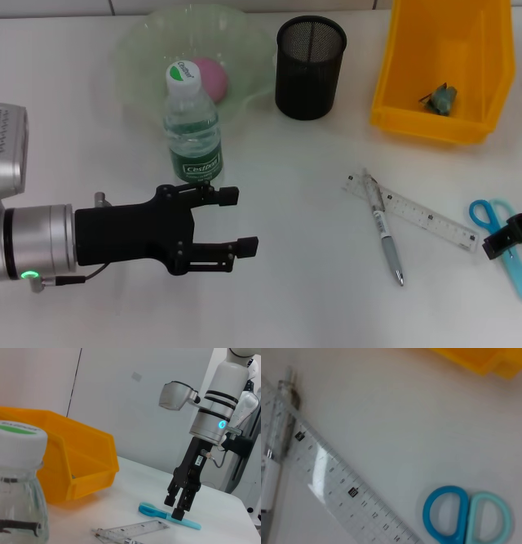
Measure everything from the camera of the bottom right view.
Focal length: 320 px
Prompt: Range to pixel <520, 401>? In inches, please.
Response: Approximately 8.2in.

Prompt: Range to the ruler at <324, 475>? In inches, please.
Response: Approximately 8.0in.

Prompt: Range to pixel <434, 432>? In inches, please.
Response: Approximately 8.2in.

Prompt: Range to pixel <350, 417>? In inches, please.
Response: Approximately 8.3in.

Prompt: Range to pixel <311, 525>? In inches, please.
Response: Approximately 8.0in.

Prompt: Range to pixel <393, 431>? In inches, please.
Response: Approximately 8.2in.

